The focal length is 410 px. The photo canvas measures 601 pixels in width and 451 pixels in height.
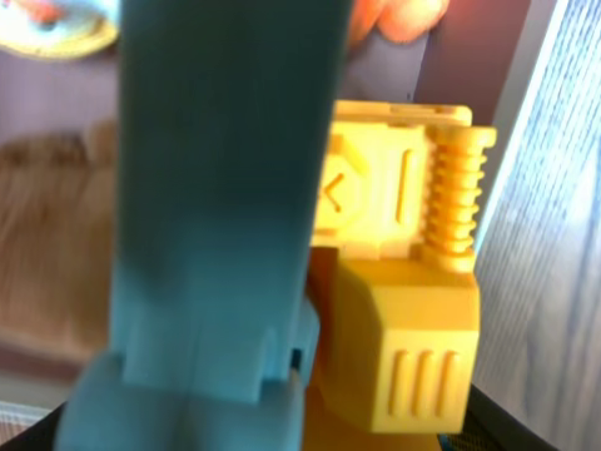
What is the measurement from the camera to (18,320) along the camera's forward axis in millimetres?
120

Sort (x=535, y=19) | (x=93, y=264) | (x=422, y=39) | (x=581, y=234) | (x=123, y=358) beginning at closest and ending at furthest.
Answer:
(x=123, y=358), (x=535, y=19), (x=93, y=264), (x=422, y=39), (x=581, y=234)

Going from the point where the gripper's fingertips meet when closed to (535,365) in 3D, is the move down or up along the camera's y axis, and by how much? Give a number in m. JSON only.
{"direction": "down", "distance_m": 0.043}

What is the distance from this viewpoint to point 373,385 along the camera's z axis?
0.062 m

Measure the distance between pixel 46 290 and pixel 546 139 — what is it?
0.202 metres

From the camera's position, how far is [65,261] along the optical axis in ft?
0.398

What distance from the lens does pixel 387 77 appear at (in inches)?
6.66

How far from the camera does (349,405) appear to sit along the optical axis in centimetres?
6.7

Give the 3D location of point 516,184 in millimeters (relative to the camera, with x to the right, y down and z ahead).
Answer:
(99, -19, 187)

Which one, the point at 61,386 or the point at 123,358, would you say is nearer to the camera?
the point at 123,358

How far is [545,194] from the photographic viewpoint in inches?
7.43

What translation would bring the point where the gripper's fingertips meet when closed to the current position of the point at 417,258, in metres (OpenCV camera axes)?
(0.023, -0.028, -0.027)

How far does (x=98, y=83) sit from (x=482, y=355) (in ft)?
0.770

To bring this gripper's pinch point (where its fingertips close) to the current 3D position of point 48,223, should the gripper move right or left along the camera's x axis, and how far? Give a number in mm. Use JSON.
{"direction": "left", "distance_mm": 75}

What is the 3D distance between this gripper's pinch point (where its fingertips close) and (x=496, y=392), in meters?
0.190

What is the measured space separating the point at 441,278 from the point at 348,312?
15 mm

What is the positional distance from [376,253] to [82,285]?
9.6 cm

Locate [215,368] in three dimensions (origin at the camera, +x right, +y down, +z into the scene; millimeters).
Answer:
(-11, 18, 51)

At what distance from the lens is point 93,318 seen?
0.120m

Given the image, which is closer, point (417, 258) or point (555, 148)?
point (417, 258)

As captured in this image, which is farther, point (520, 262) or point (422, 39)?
point (520, 262)

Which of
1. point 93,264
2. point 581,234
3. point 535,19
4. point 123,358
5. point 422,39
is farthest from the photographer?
point 581,234

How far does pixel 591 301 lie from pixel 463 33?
159 millimetres

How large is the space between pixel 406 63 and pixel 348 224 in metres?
0.127

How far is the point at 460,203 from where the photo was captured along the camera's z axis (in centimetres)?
6.4

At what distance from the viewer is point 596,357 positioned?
0.222 meters

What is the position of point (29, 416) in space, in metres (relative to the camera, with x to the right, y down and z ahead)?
(-0.090, 0.064, 0.131)
